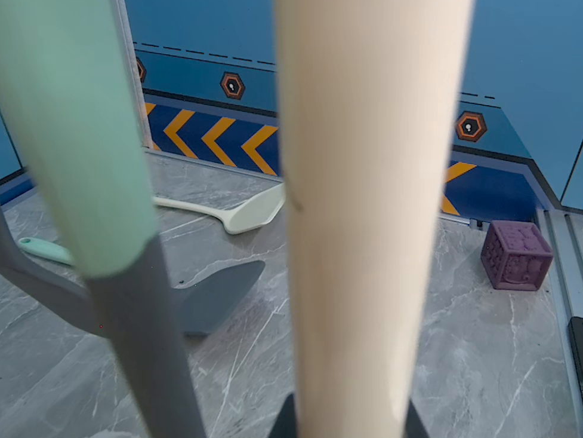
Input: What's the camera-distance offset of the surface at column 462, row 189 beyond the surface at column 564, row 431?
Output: approximately 11.2in
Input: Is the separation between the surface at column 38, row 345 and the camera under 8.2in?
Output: no
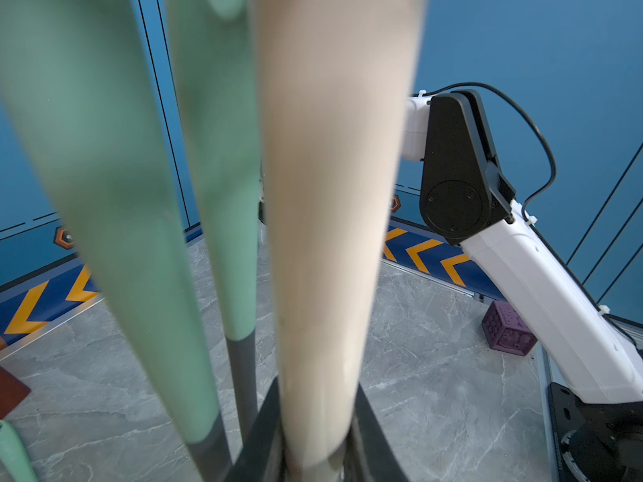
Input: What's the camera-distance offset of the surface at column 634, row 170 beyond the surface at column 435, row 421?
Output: approximately 2.4in
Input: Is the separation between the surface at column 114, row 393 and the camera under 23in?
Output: yes
